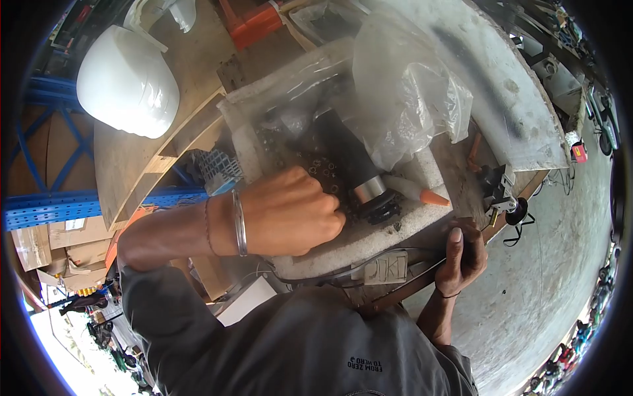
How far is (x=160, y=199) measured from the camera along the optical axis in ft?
3.266

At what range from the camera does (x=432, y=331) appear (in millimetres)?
299

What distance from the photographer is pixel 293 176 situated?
0.593 feet

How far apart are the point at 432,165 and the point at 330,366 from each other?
25.1 cm

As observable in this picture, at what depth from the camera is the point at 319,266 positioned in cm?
20.5

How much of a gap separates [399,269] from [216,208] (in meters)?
0.237

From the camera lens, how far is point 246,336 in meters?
0.212

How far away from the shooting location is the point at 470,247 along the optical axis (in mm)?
194

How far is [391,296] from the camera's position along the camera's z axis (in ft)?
0.965

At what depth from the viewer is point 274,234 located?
158mm

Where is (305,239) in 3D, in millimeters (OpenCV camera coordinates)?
(-10, 36, 171)

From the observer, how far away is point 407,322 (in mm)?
289

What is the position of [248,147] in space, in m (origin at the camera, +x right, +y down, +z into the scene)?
(-0.076, -0.054, 0.213)

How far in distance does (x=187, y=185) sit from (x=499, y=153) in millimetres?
1774

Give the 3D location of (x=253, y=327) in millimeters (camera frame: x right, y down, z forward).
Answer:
(-91, 186, 235)
